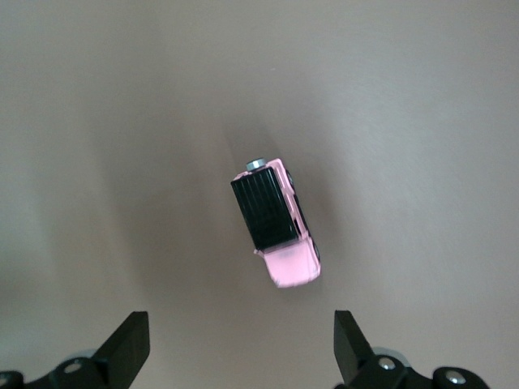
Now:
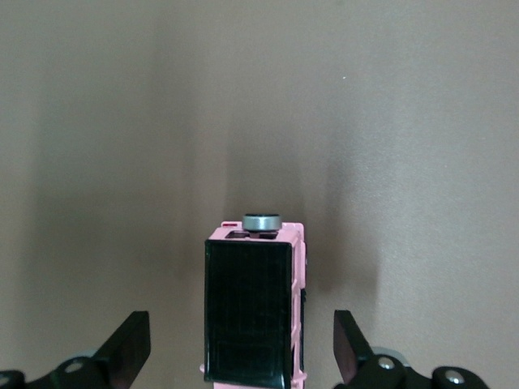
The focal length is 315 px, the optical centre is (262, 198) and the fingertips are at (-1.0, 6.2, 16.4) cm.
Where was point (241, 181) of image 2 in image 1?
[239, 149]
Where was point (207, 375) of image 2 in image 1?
[256, 249]
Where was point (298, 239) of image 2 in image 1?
[278, 165]
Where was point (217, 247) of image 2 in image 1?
[237, 183]
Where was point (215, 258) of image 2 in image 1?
[238, 189]
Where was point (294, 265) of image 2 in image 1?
[279, 178]
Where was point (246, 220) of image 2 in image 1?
[248, 166]
